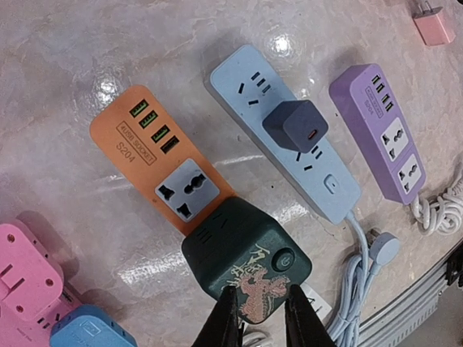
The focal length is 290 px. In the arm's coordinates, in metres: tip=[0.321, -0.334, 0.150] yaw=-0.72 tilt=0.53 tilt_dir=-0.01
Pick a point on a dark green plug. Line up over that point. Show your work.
Dark green plug: at (242, 255)
Going straight down, the gripper lands at: (197, 211)
Gap right in the picture ≈ 0.011 m
Gap up in the picture ≈ -0.009 m
Picture right, in the arm's axes = (cos(yaw), sin(yaw)) = (cos(-0.72), sin(-0.72)) = (0.752, -0.659)
Picture up, in the arm's axes = (-sin(yaw), cos(yaw)) = (0.659, 0.752)
Move = gap right × picture right + gap up × picture up = 0.011 × (0.752, -0.659) + (-0.009) × (0.659, 0.752) = (0.002, -0.014) m
New position = tip + move = (0.321, -0.334) + (0.002, -0.014) = (0.323, -0.348) m
Distance to move = √(0.002² + (-0.014)²) = 0.014 m
Already lined up (within 0.02 m)? 0.014 < 0.02, so yes
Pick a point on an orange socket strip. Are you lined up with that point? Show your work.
Orange socket strip: at (152, 154)
Going straight down, the gripper lands at: (197, 211)
Gap right in the picture ≈ -0.028 m
Gap up in the picture ≈ 0.042 m
Picture right, in the arm's axes = (cos(yaw), sin(yaw)) = (cos(-0.72), sin(-0.72)) = (0.752, -0.659)
Picture up, in the arm's axes = (-sin(yaw), cos(yaw)) = (0.659, 0.752)
Move = gap right × picture right + gap up × picture up = -0.028 × (0.752, -0.659) + 0.042 × (0.659, 0.752) = (0.007, 0.050) m
New position = tip + move = (0.321, -0.334) + (0.007, 0.050) = (0.328, -0.284) m
Distance to move = √(0.007² + 0.050²) = 0.050 m
Lined up (within 0.02 m)? 0.050 ≥ 0.02, so no
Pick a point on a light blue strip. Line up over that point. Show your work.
Light blue strip: at (323, 178)
Going straight down, the gripper lands at: (197, 211)
Gap right in the picture ≈ 0.107 m
Gap up in the picture ≈ 0.011 m
Picture right, in the arm's axes = (cos(yaw), sin(yaw)) = (cos(-0.72), sin(-0.72)) = (0.752, -0.659)
Picture up, in the arm's axes = (-sin(yaw), cos(yaw)) = (0.659, 0.752)
Move = gap right × picture right + gap up × picture up = 0.107 × (0.752, -0.659) + 0.011 × (0.659, 0.752) = (0.088, -0.062) m
New position = tip + move = (0.321, -0.334) + (0.088, -0.062) = (0.409, -0.396) m
Distance to move = √(0.088² + (-0.062)²) = 0.108 m
Already lined up (within 0.02 m)? 0.108 ≥ 0.02, so no
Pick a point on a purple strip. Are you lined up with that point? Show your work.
Purple strip: at (387, 134)
Going straight down, the gripper lands at: (197, 211)
Gap right in the picture ≈ 0.185 m
Gap up in the picture ≈ 0.047 m
Picture right, in the arm's axes = (cos(yaw), sin(yaw)) = (cos(-0.72), sin(-0.72)) = (0.752, -0.659)
Picture up, in the arm's axes = (-sin(yaw), cos(yaw)) = (0.659, 0.752)
Move = gap right × picture right + gap up × picture up = 0.185 × (0.752, -0.659) + 0.047 × (0.659, 0.752) = (0.170, -0.087) m
New position = tip + move = (0.321, -0.334) + (0.170, -0.087) = (0.491, -0.421) m
Distance to move = √(0.170² + (-0.087)²) = 0.191 m
Lined up (within 0.02 m)? 0.191 ≥ 0.02, so no
